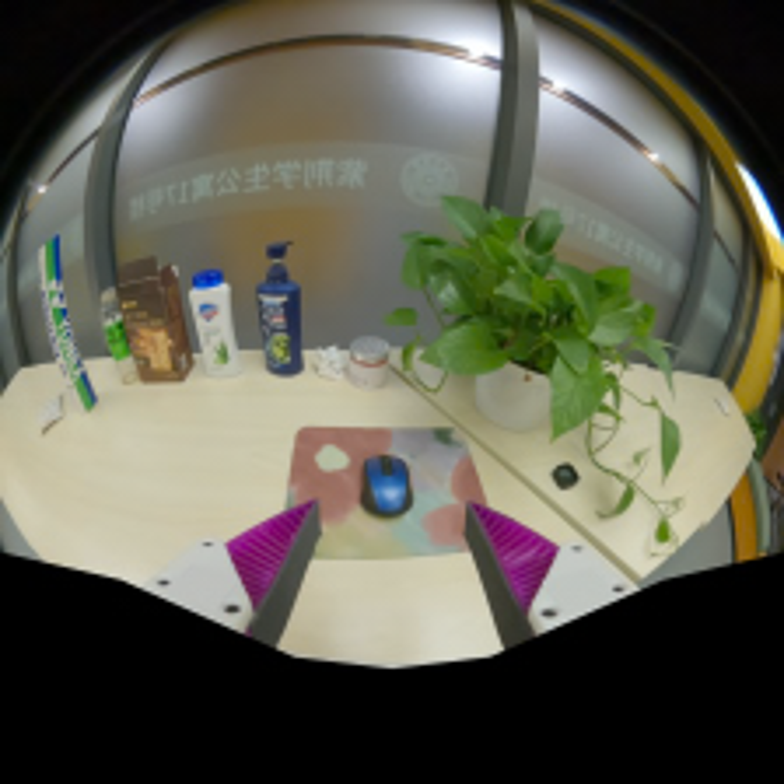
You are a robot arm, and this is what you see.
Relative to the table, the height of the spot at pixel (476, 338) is 18.5 cm.
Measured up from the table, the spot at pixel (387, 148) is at 42.8 cm.
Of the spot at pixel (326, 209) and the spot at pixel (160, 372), the spot at pixel (160, 372) is lower.
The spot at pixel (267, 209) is 28.7 cm above the table.
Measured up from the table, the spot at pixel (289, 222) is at 25.7 cm.
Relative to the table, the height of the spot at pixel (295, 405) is 0.0 cm.
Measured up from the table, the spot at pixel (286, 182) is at 34.7 cm.
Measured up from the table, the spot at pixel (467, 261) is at 25.1 cm.
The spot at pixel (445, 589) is 0.0 cm above the table.
